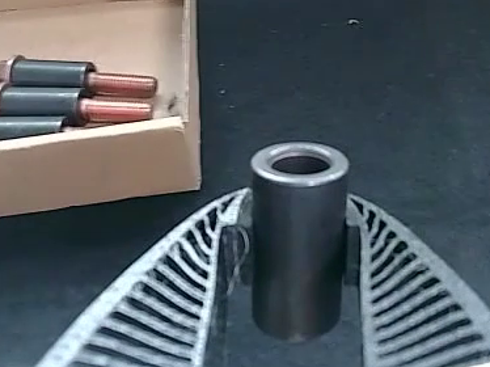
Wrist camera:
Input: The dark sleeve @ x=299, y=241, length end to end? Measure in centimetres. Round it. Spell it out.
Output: Four centimetres
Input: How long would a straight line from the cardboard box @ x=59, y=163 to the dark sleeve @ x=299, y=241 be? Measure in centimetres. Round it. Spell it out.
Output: Fifteen centimetres
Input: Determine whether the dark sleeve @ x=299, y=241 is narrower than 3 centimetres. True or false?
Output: True
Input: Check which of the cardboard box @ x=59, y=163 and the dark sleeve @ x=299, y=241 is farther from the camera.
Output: The cardboard box
